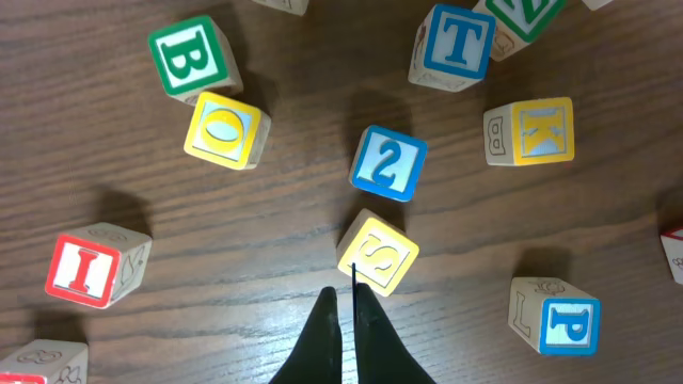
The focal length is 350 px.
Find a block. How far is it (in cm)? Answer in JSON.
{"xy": [100, 256], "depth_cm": 16.2}
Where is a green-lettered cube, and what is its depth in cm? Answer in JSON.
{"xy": [193, 57], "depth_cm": 15.6}
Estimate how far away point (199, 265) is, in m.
0.195
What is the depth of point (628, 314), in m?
0.206
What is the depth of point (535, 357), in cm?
20.6
